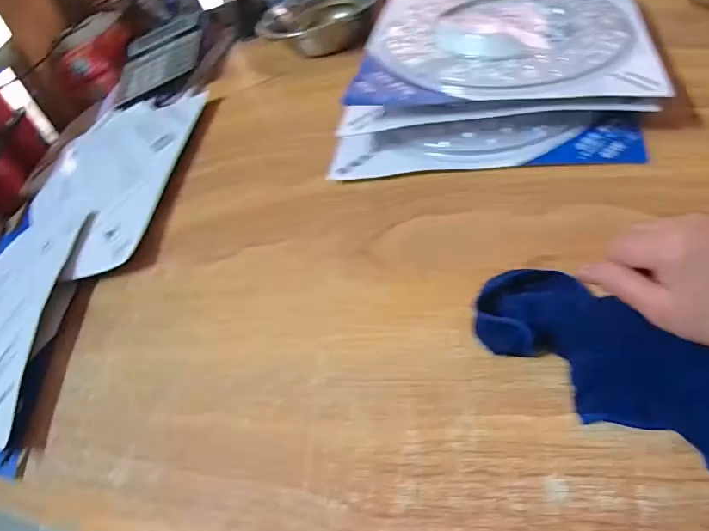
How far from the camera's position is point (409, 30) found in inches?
20.15

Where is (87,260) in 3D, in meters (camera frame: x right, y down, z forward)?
(-0.289, -0.015, 0.518)

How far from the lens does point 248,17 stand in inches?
28.58

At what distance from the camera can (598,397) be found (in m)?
0.276

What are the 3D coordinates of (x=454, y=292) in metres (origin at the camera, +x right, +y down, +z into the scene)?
(0.070, 0.019, 0.363)

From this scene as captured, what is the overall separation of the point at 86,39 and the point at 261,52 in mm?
336

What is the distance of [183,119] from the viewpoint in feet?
2.063

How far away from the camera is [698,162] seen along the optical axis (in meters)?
0.364

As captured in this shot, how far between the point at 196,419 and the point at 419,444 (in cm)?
17.9

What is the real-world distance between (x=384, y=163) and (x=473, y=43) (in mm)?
145

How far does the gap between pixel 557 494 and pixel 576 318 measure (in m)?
0.104

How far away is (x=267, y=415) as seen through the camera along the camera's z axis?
14.32 inches

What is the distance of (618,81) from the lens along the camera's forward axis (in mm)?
386

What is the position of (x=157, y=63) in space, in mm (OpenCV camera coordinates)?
(-313, -306, 725)

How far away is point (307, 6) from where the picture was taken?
0.664 meters

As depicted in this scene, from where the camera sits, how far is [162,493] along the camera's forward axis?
365 mm
